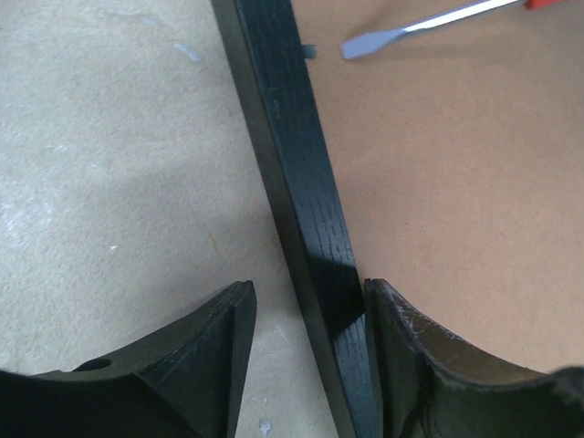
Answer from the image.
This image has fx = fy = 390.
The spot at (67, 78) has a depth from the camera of 12.8 centimetres.
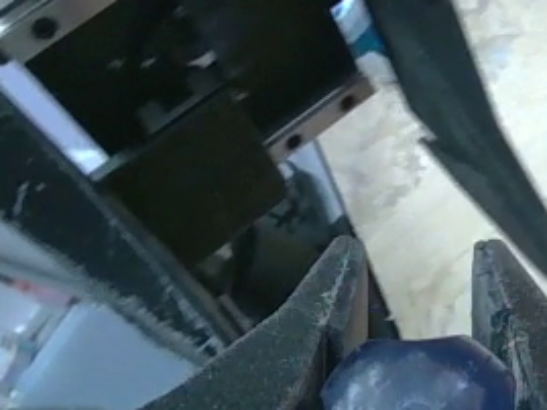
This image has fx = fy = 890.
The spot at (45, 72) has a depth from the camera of 22.3 centimetres.
